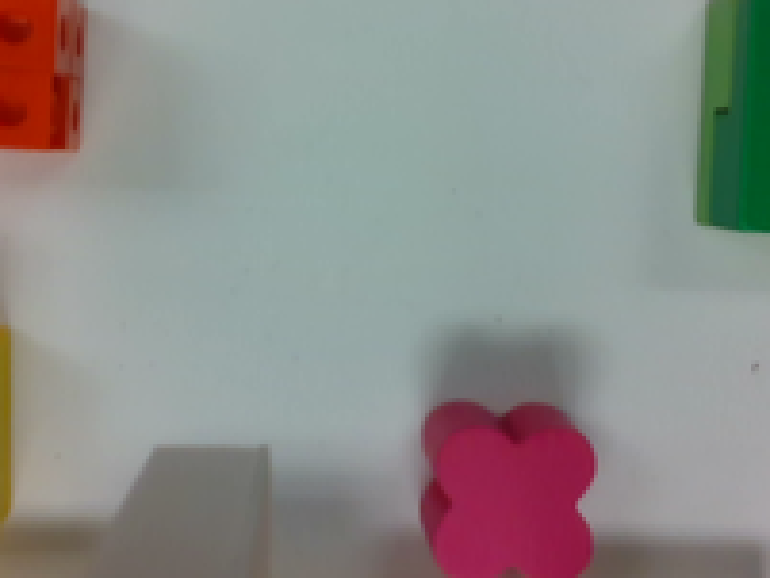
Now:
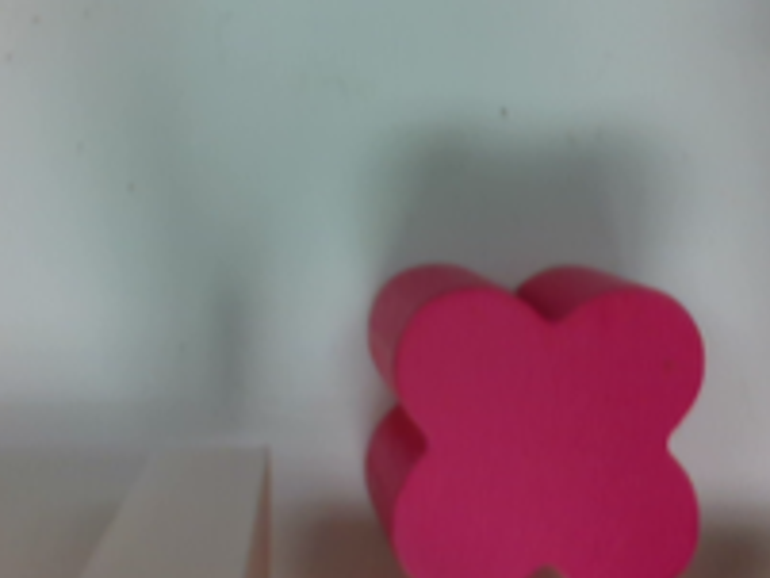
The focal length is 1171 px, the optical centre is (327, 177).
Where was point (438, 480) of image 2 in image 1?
[457, 522]
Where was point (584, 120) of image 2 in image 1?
[543, 321]
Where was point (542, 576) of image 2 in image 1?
[517, 571]
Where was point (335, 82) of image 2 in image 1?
[406, 300]
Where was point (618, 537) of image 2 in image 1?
[549, 553]
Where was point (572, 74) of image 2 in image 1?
[537, 296]
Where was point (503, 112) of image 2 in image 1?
[498, 317]
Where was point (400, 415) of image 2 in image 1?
[437, 487]
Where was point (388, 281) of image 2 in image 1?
[433, 409]
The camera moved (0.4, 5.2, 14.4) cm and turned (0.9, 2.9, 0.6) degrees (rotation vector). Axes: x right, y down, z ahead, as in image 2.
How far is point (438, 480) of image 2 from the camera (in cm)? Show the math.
In image 1: (457, 522)
Lens distortion: small
Without the rotation = (457, 522) rotated by (-0.9, -2.9, -0.6) degrees = (401, 539)
Parallax in y = 539 - 480 = 59 px
Pixels from centre = 539 - 177 = 362 px
Depth = (focal length · move down - pixels from centre · move ahead) / parallax = (1171 · 5.2 - 362 · 14.4) / 59 = (6089.2 - 5212.8) / 59 = 876.4 / 59 = 14.9 cm
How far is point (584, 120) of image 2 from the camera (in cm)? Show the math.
In image 1: (543, 321)
Lens distortion: small
Without the rotation = (543, 321) rotated by (-0.9, -2.9, -0.6) degrees = (484, 337)
Parallax in y = 337 - 120 = 217 px
Pixels from centre = 337 - 177 = 160 px
Depth = (focal length · move down - pixels from centre · move ahead) / parallax = (1171 · 5.2 - 160 · 14.4) / 217 = (6089.2 - 2304) / 217 = 3785.2 / 217 = 17.4 cm
